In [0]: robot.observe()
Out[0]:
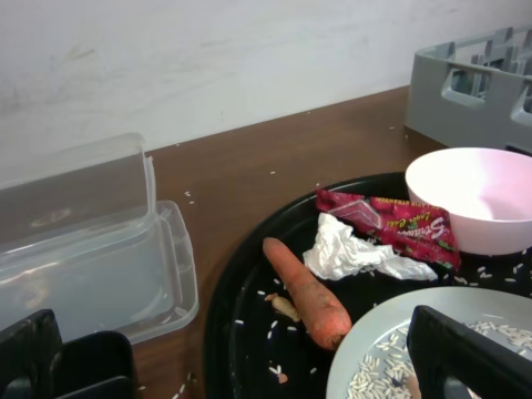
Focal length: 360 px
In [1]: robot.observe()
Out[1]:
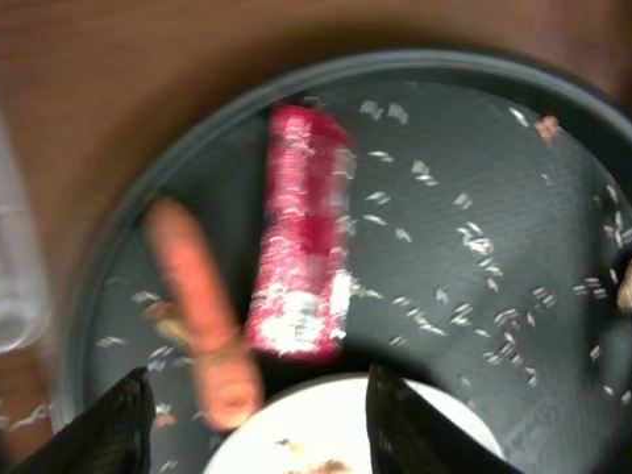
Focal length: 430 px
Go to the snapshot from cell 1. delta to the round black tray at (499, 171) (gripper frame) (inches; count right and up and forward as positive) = [5.0, 0.2, 5.8]
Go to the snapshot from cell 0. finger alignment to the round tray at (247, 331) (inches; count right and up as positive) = [0.3, -5.5]
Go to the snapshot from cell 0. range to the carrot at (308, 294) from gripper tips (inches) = 7.1
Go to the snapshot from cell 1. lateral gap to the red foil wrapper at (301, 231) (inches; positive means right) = 0.8
